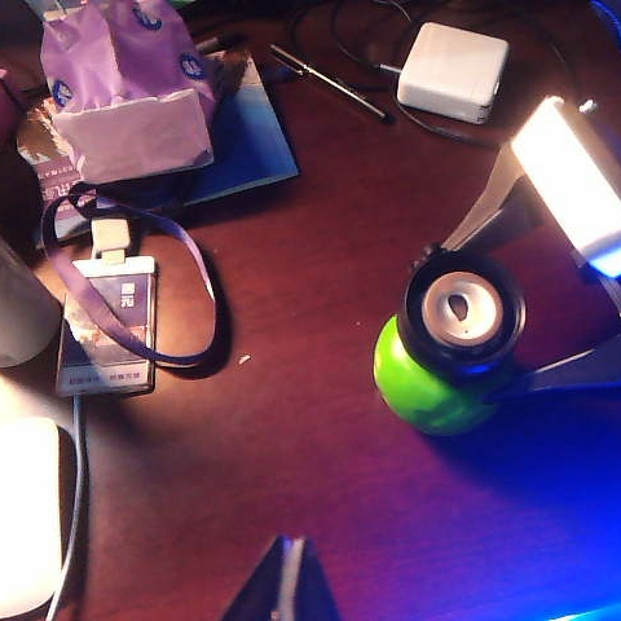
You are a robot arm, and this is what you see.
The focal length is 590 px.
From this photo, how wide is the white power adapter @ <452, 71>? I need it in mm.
79 mm
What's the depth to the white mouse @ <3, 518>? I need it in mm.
341 mm
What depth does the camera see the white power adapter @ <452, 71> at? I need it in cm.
48.9 cm
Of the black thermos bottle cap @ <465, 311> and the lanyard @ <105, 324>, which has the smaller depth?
The black thermos bottle cap
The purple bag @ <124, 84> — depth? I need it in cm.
39.3 cm
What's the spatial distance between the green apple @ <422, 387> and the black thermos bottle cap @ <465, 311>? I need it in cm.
4.8 cm
